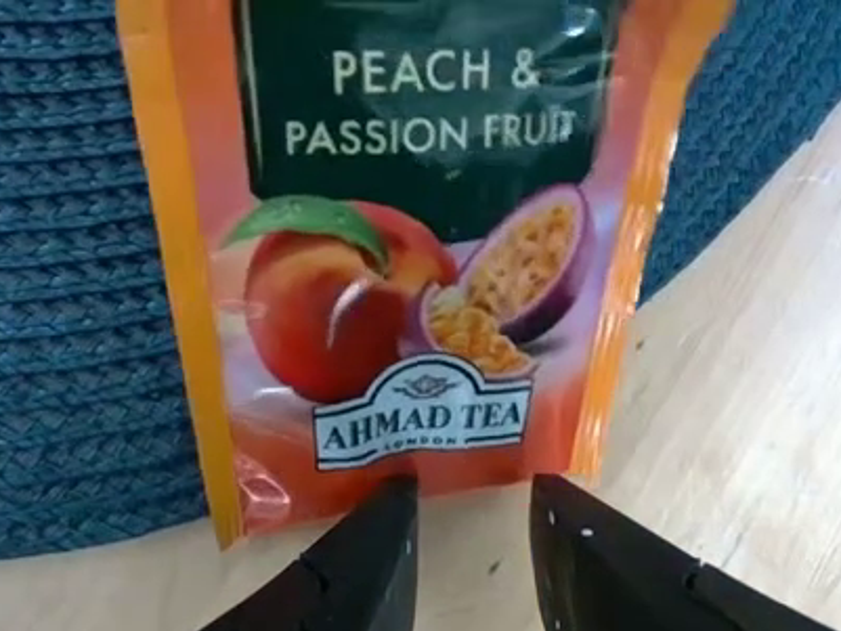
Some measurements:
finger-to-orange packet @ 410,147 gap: 58 mm
